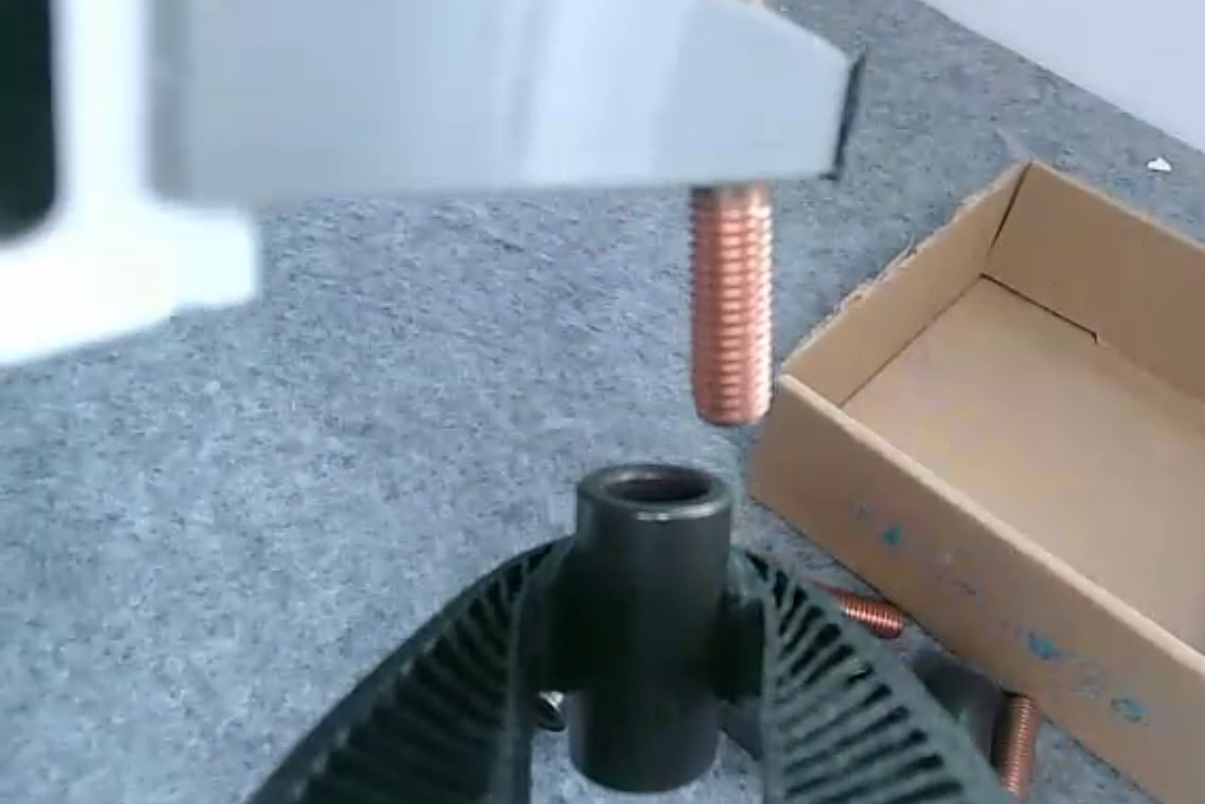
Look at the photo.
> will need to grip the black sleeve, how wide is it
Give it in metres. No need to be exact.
About 0.02 m
